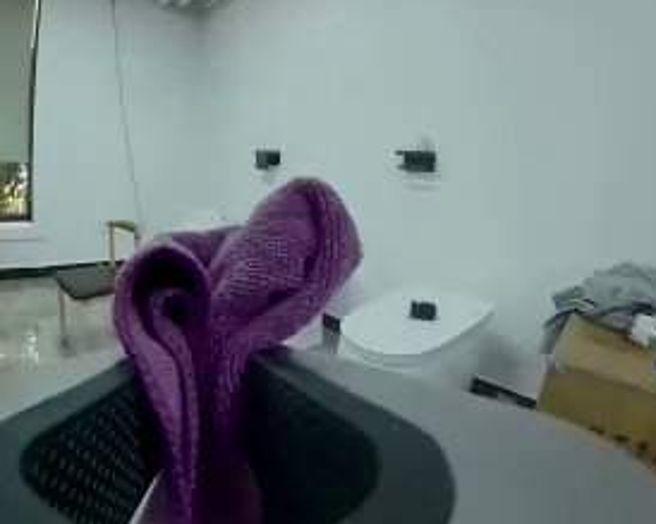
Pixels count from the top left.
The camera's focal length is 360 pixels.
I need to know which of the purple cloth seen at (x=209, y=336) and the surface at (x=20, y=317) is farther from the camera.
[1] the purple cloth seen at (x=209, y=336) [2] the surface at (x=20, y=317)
2
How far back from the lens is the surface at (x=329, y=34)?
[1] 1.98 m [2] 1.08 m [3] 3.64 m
1
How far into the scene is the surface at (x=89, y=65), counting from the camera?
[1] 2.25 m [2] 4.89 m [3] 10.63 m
1
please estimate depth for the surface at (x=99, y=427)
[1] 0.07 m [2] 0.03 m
1
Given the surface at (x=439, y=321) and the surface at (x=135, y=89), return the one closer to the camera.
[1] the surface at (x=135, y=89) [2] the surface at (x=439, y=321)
2
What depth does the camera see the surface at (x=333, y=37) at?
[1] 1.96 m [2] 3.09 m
1
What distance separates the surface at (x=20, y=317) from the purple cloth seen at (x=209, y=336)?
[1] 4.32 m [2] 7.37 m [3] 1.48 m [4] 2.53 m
4
